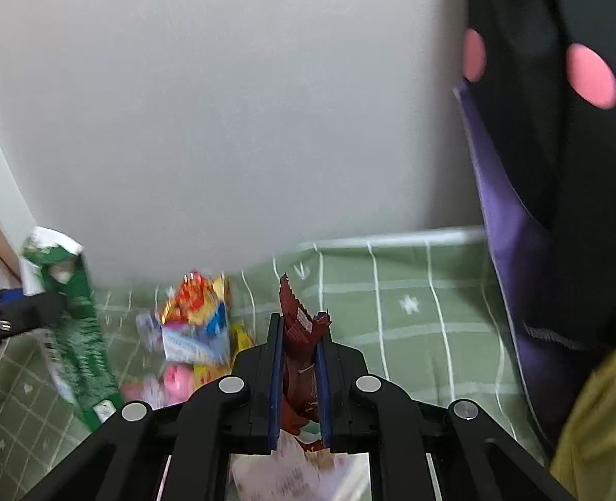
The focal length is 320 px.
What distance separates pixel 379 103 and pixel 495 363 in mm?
211

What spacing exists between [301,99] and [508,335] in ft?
0.794

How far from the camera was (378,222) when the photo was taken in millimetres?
288

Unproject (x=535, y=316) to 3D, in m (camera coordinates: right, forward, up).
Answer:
(0.158, 0.174, -0.046)

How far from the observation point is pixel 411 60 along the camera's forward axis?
7.62 inches

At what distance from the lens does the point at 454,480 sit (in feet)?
0.171

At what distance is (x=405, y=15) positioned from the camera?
0.563 ft

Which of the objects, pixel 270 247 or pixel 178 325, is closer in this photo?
pixel 178 325

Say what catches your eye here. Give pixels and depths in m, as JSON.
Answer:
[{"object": "green cloth", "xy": [425, 311], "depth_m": 0.226}]

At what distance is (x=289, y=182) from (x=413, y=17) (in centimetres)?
17.4

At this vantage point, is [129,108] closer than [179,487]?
No

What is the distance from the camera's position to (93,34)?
0.605 feet

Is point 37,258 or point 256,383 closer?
point 256,383

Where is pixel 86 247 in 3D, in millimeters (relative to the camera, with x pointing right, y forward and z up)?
(-304, 356, 3)

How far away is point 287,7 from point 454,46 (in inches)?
4.95

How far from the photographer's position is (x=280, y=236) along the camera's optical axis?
1.015ft

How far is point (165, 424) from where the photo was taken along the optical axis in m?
0.067

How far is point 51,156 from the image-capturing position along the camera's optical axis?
0.882 feet
